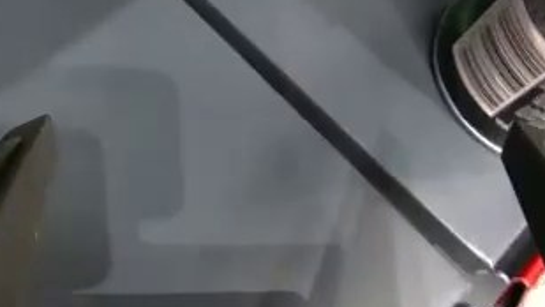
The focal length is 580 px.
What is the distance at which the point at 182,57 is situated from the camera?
7.30 inches

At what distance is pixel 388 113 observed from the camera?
0.19 m

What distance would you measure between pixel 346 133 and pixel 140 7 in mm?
78

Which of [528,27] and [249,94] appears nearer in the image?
[528,27]

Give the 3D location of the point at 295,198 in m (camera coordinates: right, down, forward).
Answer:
(0.007, 0.014, 0.175)

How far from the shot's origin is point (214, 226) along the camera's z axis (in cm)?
16.8

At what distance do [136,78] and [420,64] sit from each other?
9.4 centimetres

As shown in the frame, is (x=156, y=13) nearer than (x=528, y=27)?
No

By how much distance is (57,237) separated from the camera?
0.16 meters

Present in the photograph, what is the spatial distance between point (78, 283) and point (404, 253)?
0.308 feet

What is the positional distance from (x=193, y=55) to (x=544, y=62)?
10.1 centimetres

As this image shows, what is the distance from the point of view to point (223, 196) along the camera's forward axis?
171mm

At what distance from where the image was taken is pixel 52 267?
156mm

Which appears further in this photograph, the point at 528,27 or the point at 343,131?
the point at 343,131

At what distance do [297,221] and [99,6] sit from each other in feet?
0.31

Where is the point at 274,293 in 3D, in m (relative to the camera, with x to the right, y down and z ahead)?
(0.000, 0.040, 0.163)

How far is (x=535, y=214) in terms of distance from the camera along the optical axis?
4.72 inches

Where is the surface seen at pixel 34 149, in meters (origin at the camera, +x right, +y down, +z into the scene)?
(-0.046, -0.001, 0.110)

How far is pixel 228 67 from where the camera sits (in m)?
0.19

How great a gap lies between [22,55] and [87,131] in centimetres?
3.3

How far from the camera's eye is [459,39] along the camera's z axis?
0.588 feet
